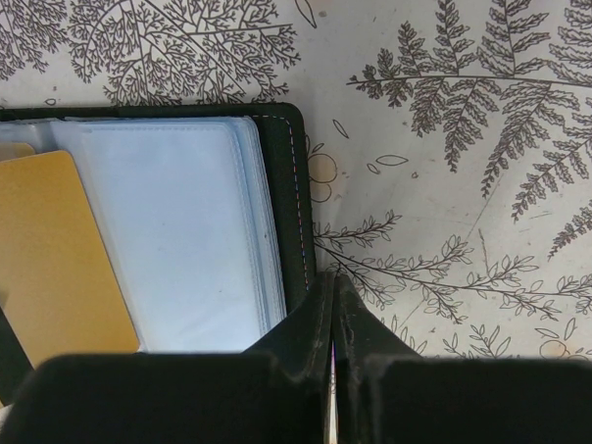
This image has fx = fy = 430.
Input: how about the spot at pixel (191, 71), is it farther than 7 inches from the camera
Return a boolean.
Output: False
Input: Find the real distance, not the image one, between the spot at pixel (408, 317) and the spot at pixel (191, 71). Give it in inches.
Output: 4.3 inches
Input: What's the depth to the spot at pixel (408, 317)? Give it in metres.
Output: 0.150 metres
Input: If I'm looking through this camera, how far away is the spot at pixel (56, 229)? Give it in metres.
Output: 0.150 metres
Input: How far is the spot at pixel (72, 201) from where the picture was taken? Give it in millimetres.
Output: 149 millimetres
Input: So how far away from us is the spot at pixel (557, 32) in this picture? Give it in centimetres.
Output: 10.3 centimetres
